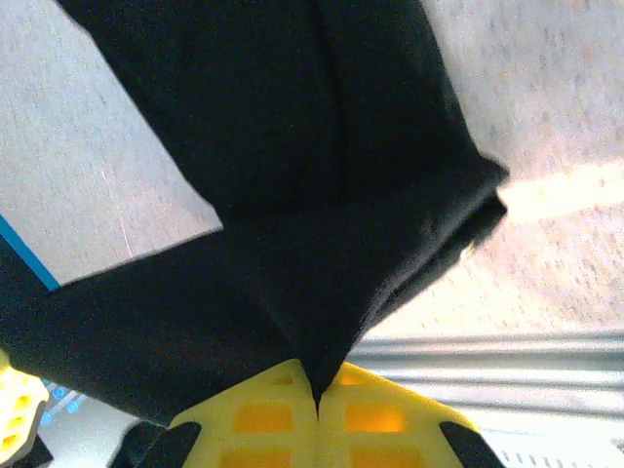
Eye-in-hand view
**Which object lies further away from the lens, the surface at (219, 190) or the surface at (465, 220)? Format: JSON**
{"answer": "surface at (219, 190)"}

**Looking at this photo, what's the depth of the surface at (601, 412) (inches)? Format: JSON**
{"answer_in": 11.1}

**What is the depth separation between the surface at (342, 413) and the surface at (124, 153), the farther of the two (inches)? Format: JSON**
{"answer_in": 12.0}

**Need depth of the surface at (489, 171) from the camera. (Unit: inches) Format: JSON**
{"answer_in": 8.4}

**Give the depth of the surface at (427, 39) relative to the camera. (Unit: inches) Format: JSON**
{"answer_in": 7.9}

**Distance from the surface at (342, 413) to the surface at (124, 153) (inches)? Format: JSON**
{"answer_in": 14.8}

